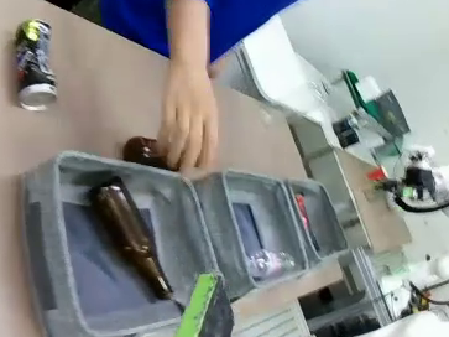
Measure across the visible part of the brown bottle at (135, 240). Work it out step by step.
Actual size ≈ 5.1 cm
Edges: (118, 250), (150, 232)
Apparent size = √((150 - 118)² + (250 - 232)²) = 37 px
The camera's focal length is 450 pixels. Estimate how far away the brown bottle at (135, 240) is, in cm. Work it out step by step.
Depth = focal length × actual size / apparent size = 450 × 5.1 / 37 = 62.0 cm
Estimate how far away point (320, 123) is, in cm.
205.1
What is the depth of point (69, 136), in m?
0.632
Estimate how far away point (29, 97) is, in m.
0.551
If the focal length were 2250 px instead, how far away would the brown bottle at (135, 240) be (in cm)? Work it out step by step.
Depth = focal length × actual size / apparent size = 2250 × 5.1 / 37 = 310.1 cm
